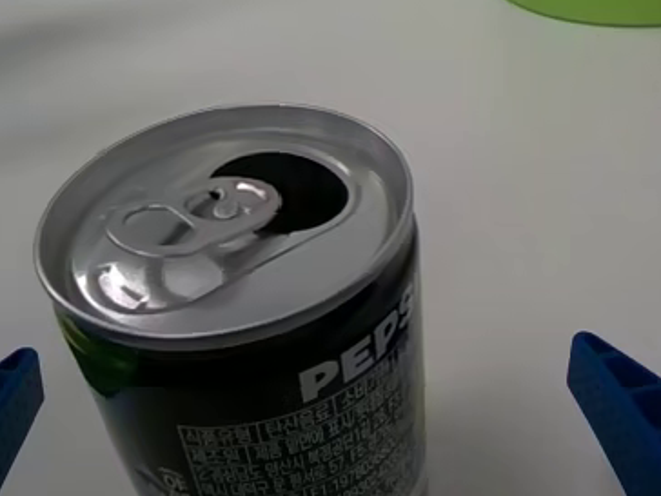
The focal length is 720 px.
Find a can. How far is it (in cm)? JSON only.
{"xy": [247, 398], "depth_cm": 8.4}
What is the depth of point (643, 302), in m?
0.207
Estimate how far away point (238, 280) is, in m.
0.087
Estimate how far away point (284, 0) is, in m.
0.451
